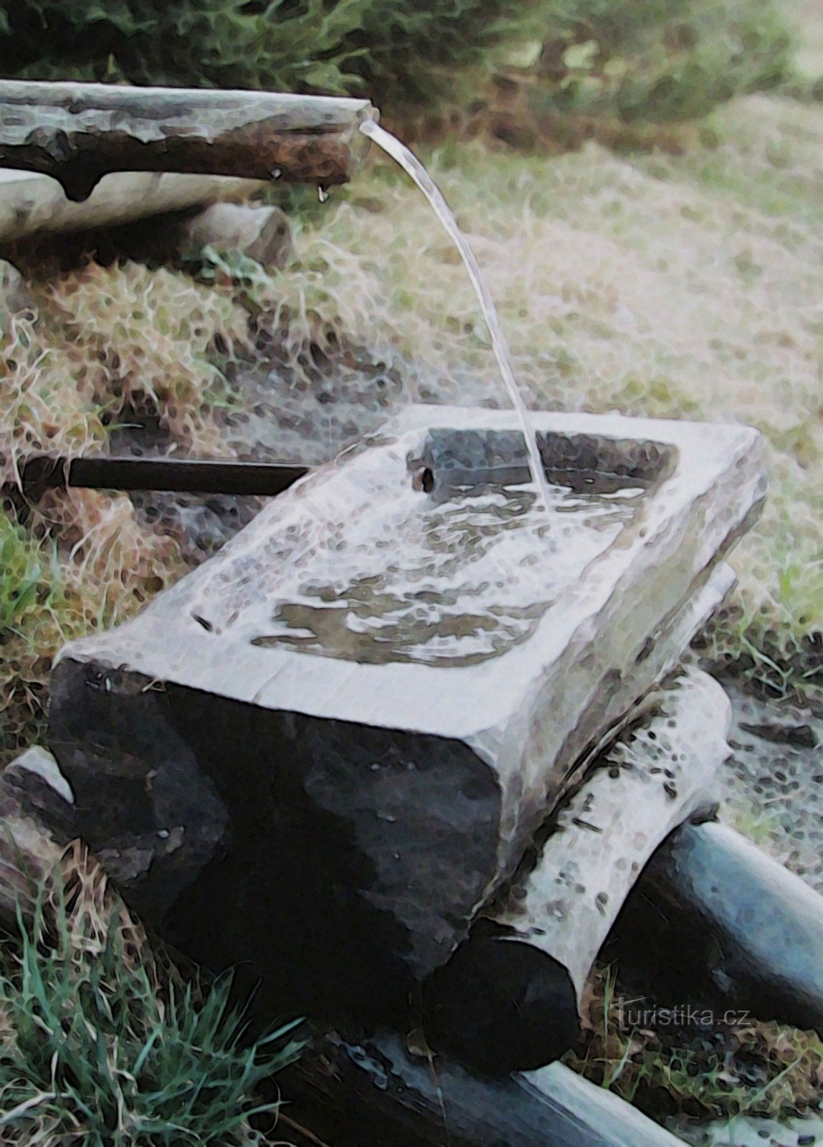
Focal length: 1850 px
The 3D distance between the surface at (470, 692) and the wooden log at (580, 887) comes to 31 cm.
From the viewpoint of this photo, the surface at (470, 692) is 189 cm away.
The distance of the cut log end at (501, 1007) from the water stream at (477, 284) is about 103 cm.
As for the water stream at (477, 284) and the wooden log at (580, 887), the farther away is the water stream.
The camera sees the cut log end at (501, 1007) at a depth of 201 cm.
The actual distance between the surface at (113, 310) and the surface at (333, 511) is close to 111 cm.
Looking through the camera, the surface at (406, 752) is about 185 cm away.
